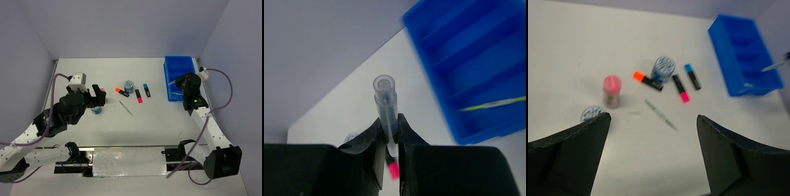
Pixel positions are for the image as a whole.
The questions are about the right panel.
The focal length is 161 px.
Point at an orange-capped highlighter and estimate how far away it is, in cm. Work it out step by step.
Location: (646, 80)
Edges: (633, 74), (662, 88)
Span in the image = √((662 − 633)² + (88 − 74)²) = 32 px
Real span ≈ 10.6 cm
Distance from the camera = focal length × real span ÷ span in the image = 161 × 10.6 ÷ 32 = 53.3 cm
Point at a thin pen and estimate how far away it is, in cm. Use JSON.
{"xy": [660, 114], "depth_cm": 51.1}
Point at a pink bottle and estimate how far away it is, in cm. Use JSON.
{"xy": [612, 90], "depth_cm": 36.6}
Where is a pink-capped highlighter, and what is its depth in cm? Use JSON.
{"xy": [680, 88], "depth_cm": 55.2}
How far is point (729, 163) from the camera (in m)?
0.080
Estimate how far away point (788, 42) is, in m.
0.693
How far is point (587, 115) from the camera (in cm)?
38.3
